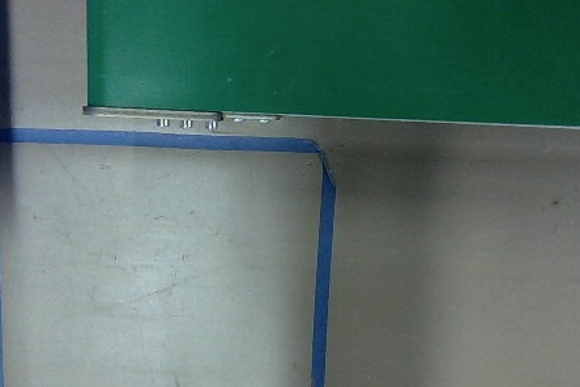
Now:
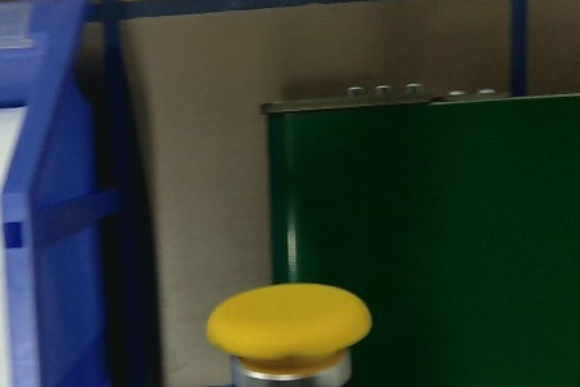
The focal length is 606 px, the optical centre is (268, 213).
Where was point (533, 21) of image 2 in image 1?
out of view
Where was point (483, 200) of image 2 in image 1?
out of view
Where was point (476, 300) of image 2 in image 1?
[266, 22]
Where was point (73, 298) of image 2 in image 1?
out of view
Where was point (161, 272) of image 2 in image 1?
[14, 14]
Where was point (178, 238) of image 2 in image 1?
out of view
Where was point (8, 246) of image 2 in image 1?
out of view
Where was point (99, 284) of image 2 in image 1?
out of view
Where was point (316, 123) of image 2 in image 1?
out of view
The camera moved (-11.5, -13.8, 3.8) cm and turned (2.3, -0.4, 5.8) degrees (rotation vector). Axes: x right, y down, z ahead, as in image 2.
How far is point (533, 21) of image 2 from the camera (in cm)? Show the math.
Same point in image 1: out of view, so can't triangulate
Depth by eye ~ 35.7 cm
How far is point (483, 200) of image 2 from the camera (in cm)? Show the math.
Same point in image 1: out of view, so can't triangulate
Depth by eye ~ 30.2 cm
